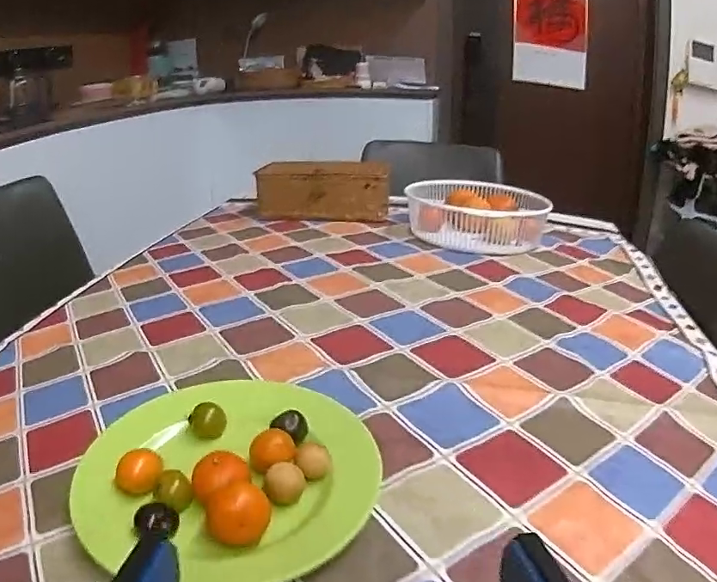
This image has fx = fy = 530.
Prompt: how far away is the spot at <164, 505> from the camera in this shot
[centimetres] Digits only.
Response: 29

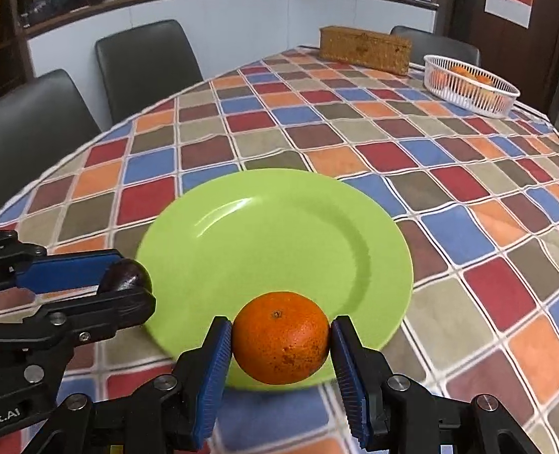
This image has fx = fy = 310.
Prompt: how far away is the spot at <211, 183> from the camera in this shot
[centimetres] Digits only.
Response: 30

